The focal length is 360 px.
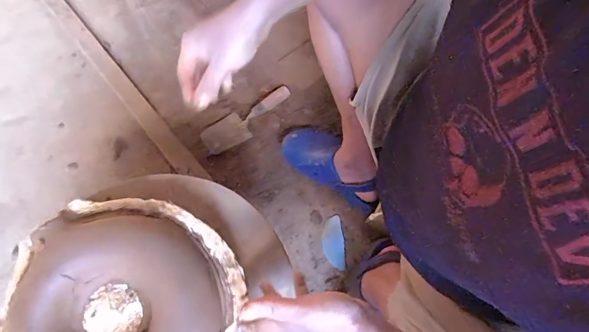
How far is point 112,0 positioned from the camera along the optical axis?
0.956 metres

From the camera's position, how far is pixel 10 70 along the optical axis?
3.003 feet

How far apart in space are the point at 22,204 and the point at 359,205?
0.755m

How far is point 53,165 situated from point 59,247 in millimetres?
493

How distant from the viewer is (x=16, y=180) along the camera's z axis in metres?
0.800

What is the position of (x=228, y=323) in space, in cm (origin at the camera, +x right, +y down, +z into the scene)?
(-8.0, 18.8, 42.7)

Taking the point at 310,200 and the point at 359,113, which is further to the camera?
the point at 310,200

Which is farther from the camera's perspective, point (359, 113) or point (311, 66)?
point (311, 66)

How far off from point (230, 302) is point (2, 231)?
659 mm

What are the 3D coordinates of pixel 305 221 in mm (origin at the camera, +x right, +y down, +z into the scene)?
(24, 126, 811)

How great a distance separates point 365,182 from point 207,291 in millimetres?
410

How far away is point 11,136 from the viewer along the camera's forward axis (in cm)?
83.2

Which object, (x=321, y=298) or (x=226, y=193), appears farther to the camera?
(x=226, y=193)

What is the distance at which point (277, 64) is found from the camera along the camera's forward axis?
2.796ft

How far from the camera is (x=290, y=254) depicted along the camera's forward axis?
786mm

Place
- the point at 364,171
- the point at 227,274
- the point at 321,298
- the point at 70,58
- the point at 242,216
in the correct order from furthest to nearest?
the point at 70,58 > the point at 364,171 > the point at 242,216 > the point at 227,274 > the point at 321,298

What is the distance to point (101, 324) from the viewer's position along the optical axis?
42.2 cm

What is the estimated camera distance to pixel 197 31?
1.409ft

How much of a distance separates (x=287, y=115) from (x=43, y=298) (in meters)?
0.624

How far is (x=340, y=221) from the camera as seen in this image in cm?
81.4

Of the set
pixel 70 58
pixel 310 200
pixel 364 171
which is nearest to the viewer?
pixel 364 171

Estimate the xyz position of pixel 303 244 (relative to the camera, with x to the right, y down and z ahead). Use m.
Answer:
(0.020, 0.175, 0.798)

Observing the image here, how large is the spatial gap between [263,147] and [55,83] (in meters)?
0.550
